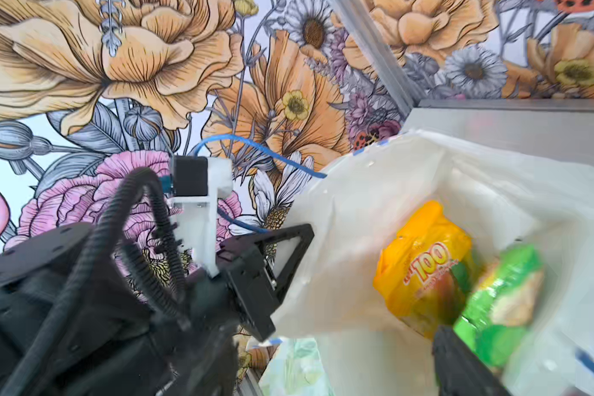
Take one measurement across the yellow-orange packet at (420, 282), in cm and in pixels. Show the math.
Physical size ≈ 11.1 cm
Edge pixels: (394, 314), (464, 232)
Size in the image = √((464 − 394)² + (314 − 232)²) = 108 px
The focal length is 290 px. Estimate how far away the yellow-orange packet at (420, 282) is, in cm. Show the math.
Depth = focal length × physical size / size in the image = 290 × 11.1 / 108 = 29.8 cm
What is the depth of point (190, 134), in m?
0.492
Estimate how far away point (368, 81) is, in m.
0.702
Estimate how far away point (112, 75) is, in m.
0.418
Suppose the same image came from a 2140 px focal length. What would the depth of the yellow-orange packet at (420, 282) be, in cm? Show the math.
Depth = focal length × physical size / size in the image = 2140 × 11.1 / 108 = 219.9 cm
